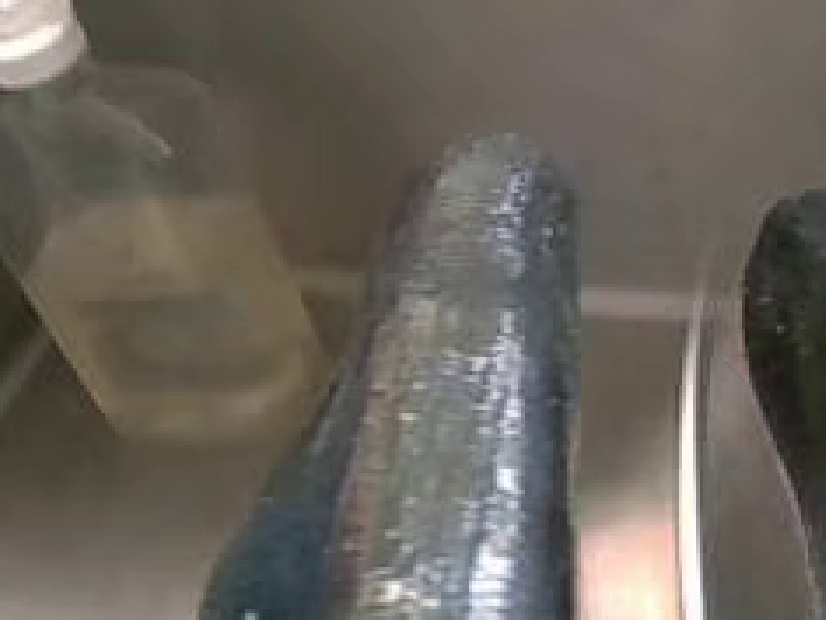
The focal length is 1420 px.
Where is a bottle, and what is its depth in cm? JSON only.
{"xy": [99, 173], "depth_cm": 42.2}
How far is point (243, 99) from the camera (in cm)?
47.2
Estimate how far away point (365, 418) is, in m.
0.07
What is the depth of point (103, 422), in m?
0.51
